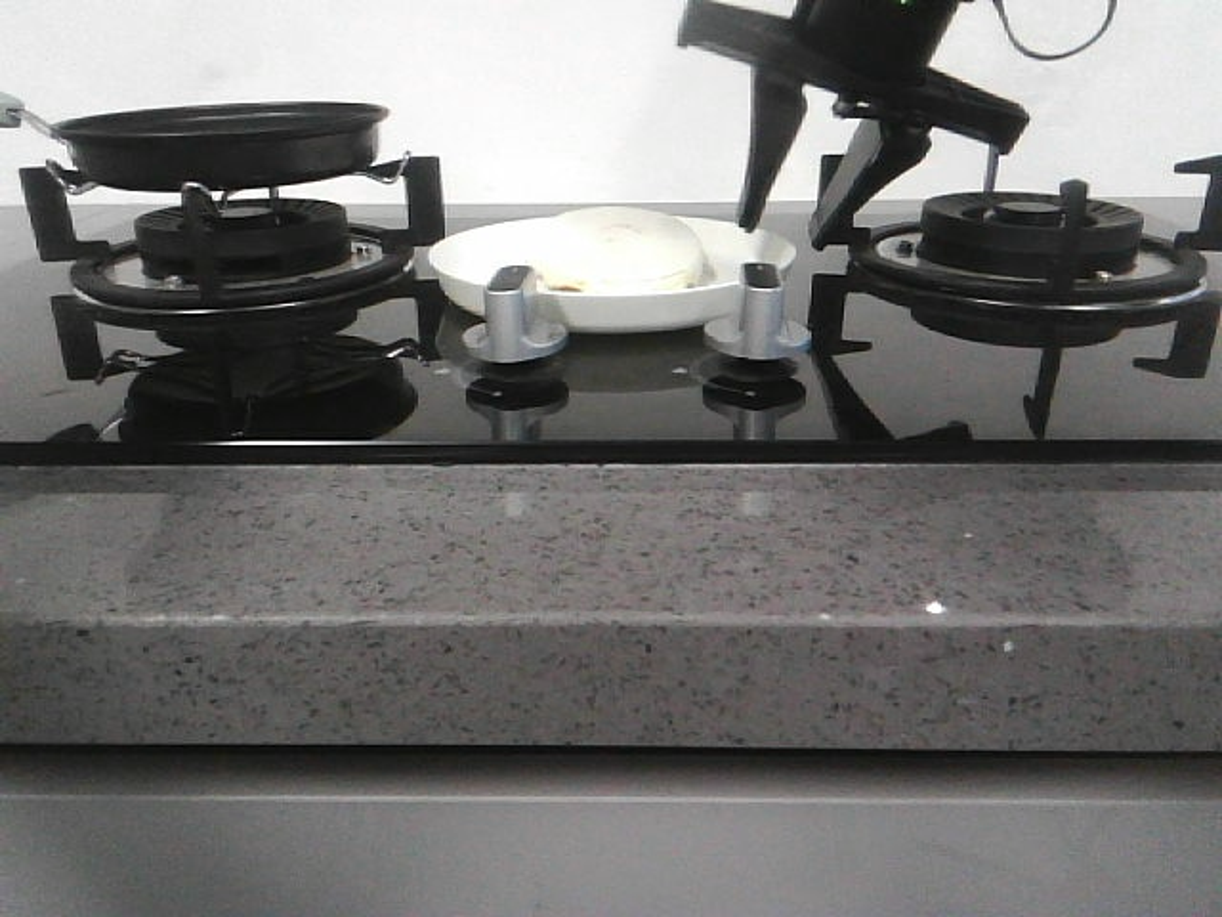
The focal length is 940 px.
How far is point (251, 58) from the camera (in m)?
0.751
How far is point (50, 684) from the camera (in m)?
0.241
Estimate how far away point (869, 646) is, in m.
0.232
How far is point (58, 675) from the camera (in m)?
0.239
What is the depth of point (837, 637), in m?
0.231
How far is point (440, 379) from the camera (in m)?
0.846
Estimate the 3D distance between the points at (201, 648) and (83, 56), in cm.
71.6
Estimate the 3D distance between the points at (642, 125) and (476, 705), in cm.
62.1
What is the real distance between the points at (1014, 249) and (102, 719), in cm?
44.0
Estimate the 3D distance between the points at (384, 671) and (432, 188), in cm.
35.7
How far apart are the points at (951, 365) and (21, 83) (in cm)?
81.6
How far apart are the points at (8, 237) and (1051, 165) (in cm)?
88.3
